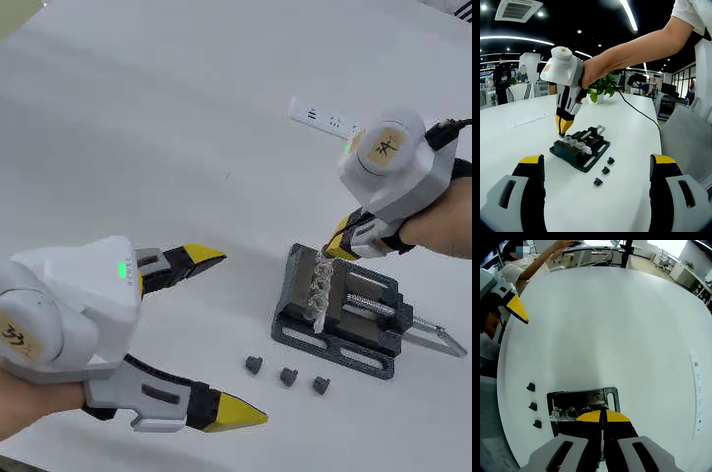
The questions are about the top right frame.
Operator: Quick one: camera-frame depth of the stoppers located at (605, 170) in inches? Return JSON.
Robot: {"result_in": 8.7}
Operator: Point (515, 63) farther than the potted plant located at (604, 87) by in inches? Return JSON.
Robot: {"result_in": 139.0}
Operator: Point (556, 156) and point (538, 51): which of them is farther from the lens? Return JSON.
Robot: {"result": "point (538, 51)"}
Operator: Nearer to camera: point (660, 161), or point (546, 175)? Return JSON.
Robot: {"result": "point (660, 161)"}
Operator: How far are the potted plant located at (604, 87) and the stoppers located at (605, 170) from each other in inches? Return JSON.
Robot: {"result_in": 28.1}
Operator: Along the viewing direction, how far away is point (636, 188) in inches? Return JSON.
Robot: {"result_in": 6.9}
